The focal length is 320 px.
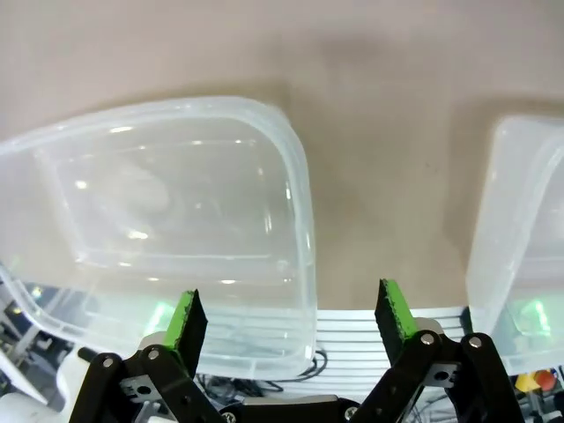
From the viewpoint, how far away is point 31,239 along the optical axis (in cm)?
34.9

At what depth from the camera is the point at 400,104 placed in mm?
204

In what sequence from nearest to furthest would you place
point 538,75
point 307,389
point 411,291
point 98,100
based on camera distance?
point 538,75 → point 98,100 → point 411,291 → point 307,389

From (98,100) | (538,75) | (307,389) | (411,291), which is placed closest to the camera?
(538,75)

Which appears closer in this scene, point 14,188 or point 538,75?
point 538,75

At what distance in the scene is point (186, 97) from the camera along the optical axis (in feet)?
0.74

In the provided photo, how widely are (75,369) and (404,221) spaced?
0.49m

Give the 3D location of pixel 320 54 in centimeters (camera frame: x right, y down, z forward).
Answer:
(2.6, -11.0, 19.6)

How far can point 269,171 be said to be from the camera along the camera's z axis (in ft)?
0.81

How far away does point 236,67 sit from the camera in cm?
20.9

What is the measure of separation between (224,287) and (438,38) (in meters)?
0.29

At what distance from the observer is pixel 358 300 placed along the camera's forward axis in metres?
0.30

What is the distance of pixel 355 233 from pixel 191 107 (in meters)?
0.17

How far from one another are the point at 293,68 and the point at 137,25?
0.426 feet

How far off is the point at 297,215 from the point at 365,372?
1.584ft

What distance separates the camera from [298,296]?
0.31 m

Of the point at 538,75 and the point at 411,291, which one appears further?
the point at 411,291

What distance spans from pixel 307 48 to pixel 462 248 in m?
0.21

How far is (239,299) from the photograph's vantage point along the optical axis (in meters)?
0.33

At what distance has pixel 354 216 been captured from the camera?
25.5cm

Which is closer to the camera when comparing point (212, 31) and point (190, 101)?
point (212, 31)

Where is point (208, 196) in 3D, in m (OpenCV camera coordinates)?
(-0.063, -0.018, 0.267)

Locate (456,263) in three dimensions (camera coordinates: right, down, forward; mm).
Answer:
(160, 42, 263)
